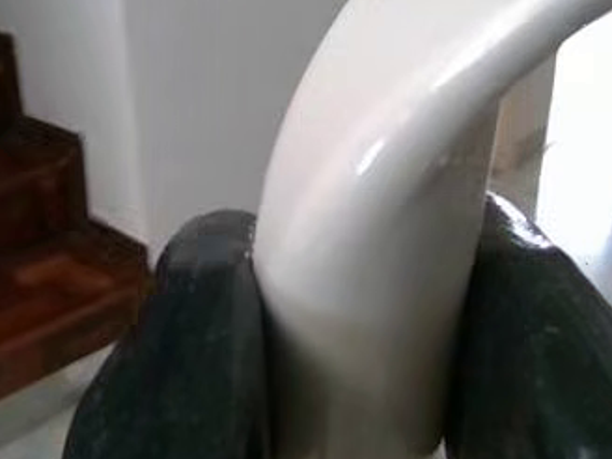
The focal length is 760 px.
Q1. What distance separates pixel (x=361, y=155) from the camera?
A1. ~6.4 centimetres

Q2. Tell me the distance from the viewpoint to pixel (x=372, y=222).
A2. ~6.4 centimetres

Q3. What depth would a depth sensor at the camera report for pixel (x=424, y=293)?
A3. ~6.8 centimetres

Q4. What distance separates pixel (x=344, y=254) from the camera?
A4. ~6.6 centimetres

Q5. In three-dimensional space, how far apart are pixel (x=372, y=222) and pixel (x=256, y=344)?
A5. ~1.5 centimetres

